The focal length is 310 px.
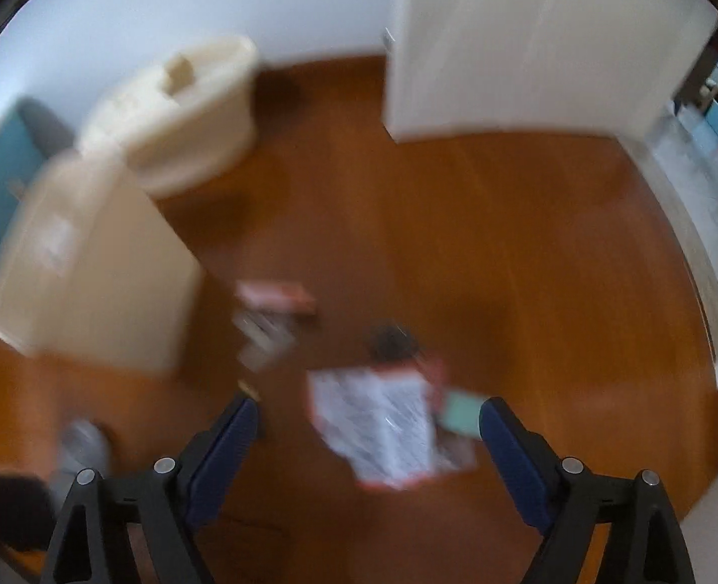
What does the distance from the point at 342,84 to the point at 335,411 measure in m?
0.683

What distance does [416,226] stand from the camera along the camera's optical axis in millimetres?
461

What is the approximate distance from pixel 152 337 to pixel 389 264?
0.354m

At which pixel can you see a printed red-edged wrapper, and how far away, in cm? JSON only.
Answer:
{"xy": [385, 425], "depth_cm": 34.1}

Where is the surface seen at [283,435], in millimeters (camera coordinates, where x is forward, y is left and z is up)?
(352, 97, -179)

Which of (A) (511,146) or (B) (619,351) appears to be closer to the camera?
(B) (619,351)

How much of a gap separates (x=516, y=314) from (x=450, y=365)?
0.433ft

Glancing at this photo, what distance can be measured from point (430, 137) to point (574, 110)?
0.429m

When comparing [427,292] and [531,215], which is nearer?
[427,292]

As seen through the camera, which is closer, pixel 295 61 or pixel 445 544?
pixel 445 544

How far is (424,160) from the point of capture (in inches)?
20.17

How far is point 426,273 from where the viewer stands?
0.432m

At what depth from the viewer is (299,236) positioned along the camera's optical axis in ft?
1.486

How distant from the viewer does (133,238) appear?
0.298m

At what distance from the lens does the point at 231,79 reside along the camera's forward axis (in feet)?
1.280

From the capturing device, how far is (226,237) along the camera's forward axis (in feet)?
1.489

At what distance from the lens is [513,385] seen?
375 millimetres

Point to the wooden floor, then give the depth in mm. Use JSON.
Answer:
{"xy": [521, 253], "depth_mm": 448}

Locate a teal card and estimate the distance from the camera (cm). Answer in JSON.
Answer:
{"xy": [464, 414], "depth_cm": 36.1}

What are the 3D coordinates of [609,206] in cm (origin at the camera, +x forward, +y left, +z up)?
(50.0, -55.2, 20.3)
